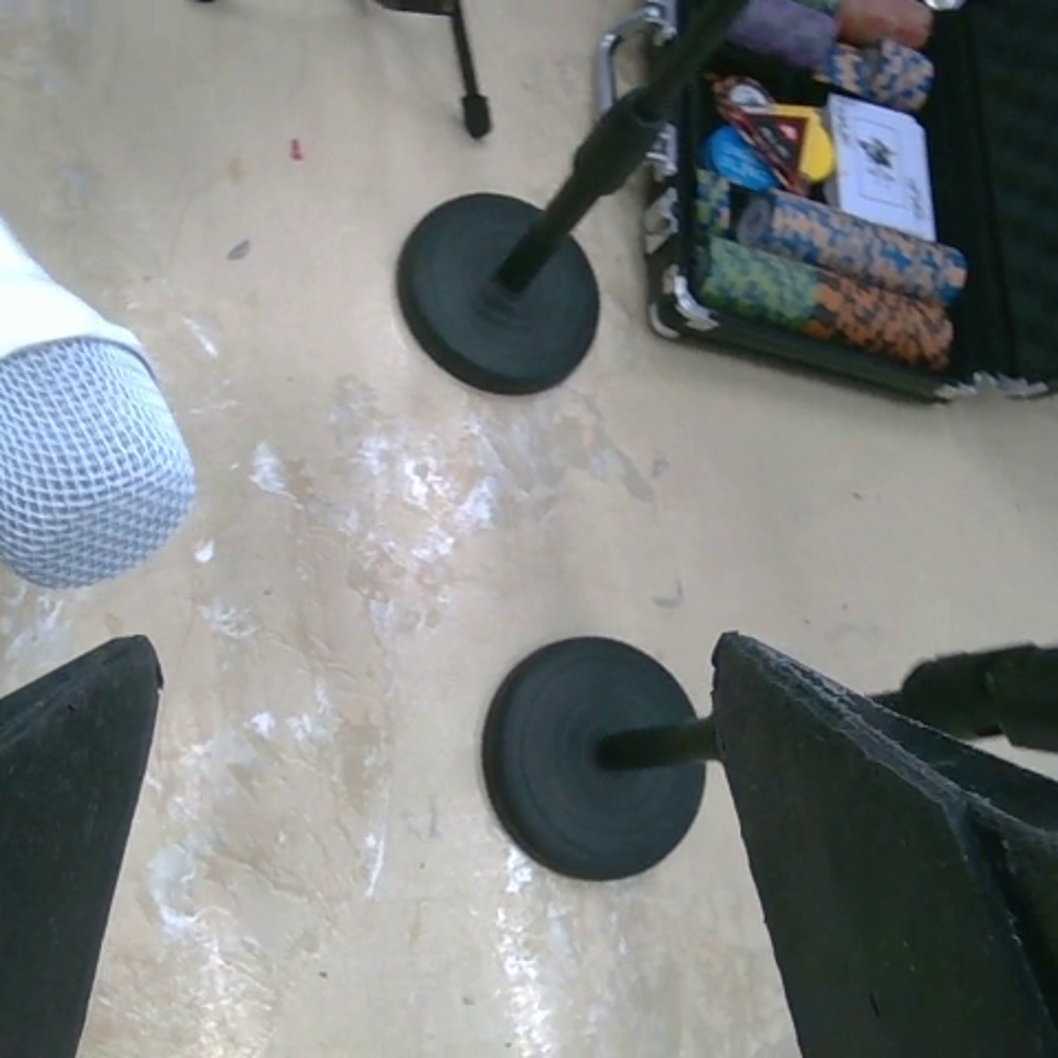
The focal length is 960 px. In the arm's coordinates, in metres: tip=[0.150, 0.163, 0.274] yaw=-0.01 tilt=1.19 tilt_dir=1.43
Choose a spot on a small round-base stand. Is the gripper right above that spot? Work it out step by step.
Small round-base stand: pixel (596, 737)
Where the gripper would land: (221, 827)
Gap right in the image: about 0.161 m
Gap up in the image: about 0.042 m
Image right, in the arm's axes = (cos(yaw), sin(yaw)) = (cos(-0.01), sin(-0.01)) = (1.000, -0.010)
Image up, in the arm's axes = (-sin(yaw), cos(yaw)) = (0.010, 1.000)
Move = gap right * image right + gap up * image up = 0.161 * (1.000, -0.010) + 0.042 * (0.010, 1.000) = (0.161, 0.040) m
New position = tip + move = (0.150, 0.163) + (0.161, 0.040) = (0.311, 0.203) m
Distance to move = sqrt(0.161^2 + 0.040^2) = 0.166 m
Lined up (within 0.02 m)? 0.166 >= 0.02, so no
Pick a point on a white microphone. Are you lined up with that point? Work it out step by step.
White microphone: pixel (49, 452)
Where the gripper would land: (221, 827)
Gap right in the image: about -0.061 m
Gap up in the image: about 0.045 m
Image right, in the arm's axes = (cos(yaw), sin(yaw)) = (cos(-0.01), sin(-0.01)) = (1.000, -0.010)
Image up, in the arm's axes = (-sin(yaw), cos(yaw)) = (0.010, 1.000)
Move = gap right * image right + gap up * image up = -0.061 * (1.000, -0.010) + 0.045 * (0.010, 1.000) = (-0.061, 0.046) m
New position = tip + move = (0.150, 0.163) + (-0.061, 0.046) = (0.089, 0.209) m
Distance to move = sqrt((-0.061)^2 + 0.046^2) = 0.076 m
Lined up (within 0.02 m)? 0.076 >= 0.02, so no
